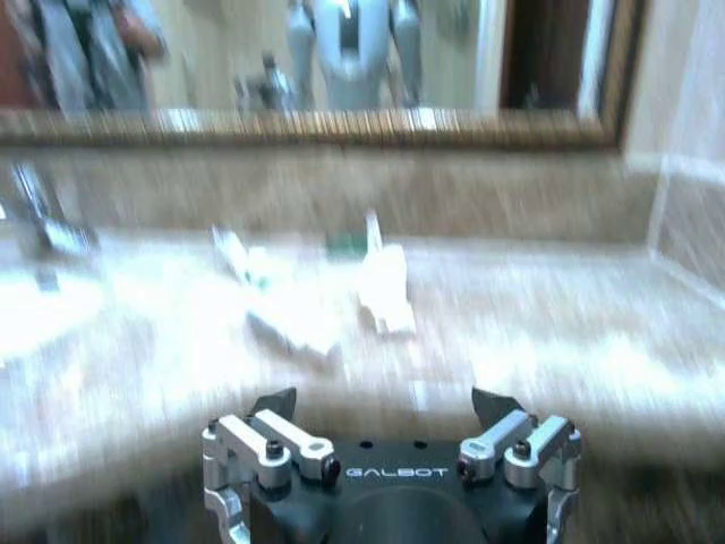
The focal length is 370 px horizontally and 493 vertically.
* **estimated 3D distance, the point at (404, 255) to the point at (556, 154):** 29.1 cm
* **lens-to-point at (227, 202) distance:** 71.9 cm
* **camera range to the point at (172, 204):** 73.3 cm
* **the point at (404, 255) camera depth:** 66.7 cm
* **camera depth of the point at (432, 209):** 67.6 cm
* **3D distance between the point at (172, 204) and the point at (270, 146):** 22.8 cm
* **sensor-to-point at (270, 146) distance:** 67.8 cm
